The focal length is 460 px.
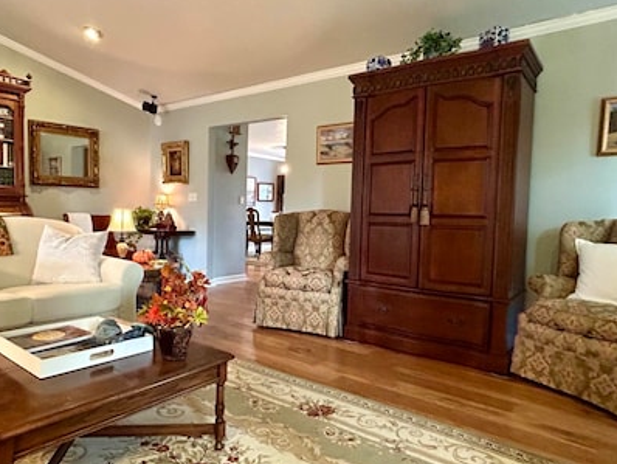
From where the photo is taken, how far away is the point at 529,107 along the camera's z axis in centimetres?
341

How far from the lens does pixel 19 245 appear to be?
3130 mm

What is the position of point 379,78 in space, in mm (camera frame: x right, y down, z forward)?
(503, -1131, 3463)

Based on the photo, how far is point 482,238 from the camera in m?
3.13

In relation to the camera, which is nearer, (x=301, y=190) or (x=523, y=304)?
(x=523, y=304)

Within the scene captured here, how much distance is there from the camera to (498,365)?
120 inches

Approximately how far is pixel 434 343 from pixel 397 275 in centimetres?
53

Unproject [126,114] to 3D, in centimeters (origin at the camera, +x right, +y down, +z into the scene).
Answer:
(-247, -158, 595)

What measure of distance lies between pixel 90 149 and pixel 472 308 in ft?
15.7

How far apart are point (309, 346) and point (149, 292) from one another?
1.59m

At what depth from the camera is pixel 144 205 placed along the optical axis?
628cm

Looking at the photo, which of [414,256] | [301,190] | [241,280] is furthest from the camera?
[241,280]

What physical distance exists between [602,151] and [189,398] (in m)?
3.13

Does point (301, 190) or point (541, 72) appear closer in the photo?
point (541, 72)

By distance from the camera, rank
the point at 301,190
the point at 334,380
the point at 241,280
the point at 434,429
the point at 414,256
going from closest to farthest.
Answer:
the point at 434,429 < the point at 334,380 < the point at 414,256 < the point at 301,190 < the point at 241,280

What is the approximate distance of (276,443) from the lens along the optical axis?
1.97 metres

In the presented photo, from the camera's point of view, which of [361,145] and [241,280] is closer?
[361,145]

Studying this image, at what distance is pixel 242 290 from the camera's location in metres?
5.49

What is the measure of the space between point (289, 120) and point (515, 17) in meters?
2.27

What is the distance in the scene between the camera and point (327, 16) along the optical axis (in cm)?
369

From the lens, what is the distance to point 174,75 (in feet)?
16.9

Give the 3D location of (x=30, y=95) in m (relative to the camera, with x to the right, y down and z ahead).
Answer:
(-3.23, -1.58, 5.01)

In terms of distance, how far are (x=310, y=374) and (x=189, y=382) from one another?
4.10ft
